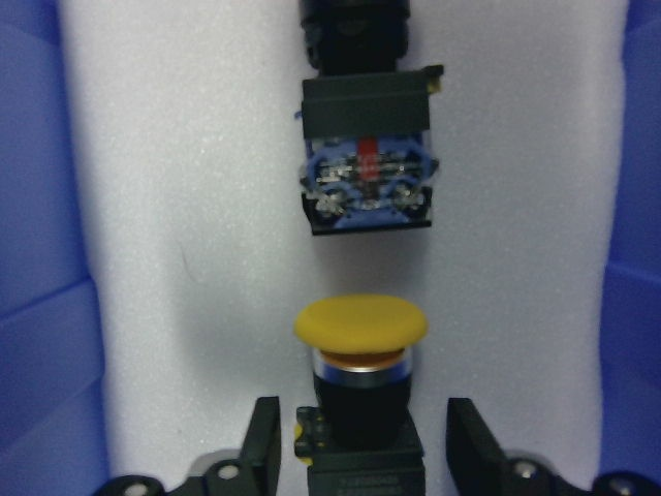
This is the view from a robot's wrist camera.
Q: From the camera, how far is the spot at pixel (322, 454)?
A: about 13.5 centimetres
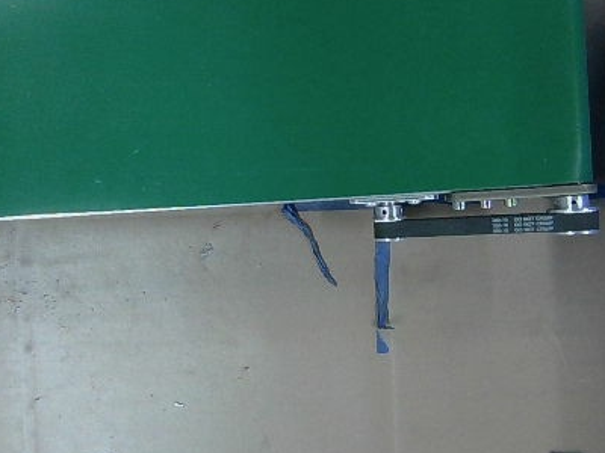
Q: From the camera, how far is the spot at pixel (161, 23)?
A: about 39.5 centimetres
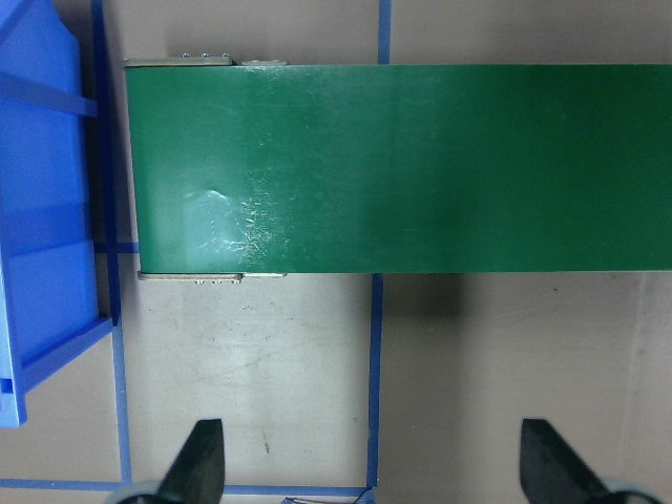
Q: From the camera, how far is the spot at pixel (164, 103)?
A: about 34.9 centimetres
